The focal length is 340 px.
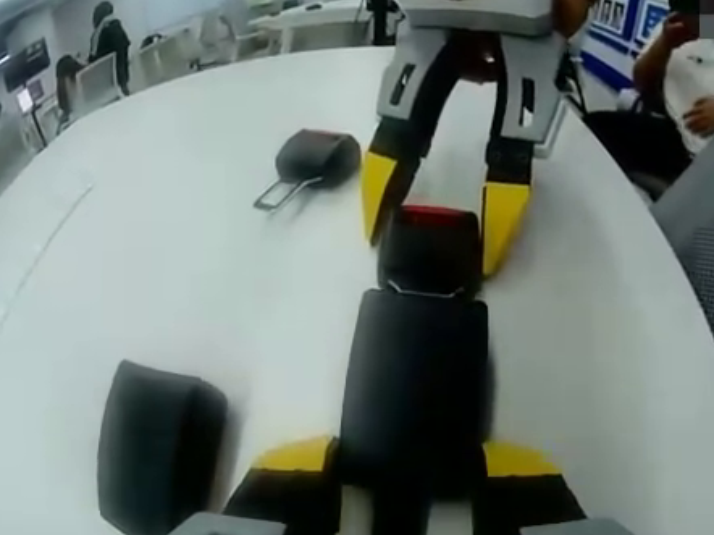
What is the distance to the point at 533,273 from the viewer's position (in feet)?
0.557

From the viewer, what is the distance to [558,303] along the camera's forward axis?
156 mm

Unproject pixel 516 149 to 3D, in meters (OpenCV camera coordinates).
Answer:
(0.074, -0.057, 0.143)

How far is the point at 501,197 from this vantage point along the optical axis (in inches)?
5.85

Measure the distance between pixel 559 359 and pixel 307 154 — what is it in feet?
0.652

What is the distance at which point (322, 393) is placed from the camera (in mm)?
138

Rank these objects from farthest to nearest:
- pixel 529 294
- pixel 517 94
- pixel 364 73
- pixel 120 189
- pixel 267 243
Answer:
pixel 364 73
pixel 120 189
pixel 267 243
pixel 529 294
pixel 517 94

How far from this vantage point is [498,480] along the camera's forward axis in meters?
0.073

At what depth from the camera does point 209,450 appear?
0.379 feet

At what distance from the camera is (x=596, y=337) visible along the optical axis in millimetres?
139

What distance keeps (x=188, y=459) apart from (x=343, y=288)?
0.111 metres

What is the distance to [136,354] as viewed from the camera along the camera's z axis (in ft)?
0.515

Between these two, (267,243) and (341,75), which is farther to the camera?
(341,75)

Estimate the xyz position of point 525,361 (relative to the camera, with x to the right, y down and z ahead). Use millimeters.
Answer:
(76, 42, 137)

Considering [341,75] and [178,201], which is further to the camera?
[341,75]

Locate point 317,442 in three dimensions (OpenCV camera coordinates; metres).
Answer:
(-0.014, 0.055, 0.098)

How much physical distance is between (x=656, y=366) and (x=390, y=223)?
0.530ft

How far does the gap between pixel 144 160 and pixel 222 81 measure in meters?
0.268

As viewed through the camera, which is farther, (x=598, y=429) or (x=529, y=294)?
(x=529, y=294)

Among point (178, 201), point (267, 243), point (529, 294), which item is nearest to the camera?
point (529, 294)

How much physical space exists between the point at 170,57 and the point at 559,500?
4718 millimetres

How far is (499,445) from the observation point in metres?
0.090

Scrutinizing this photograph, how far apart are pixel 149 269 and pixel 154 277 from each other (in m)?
0.011
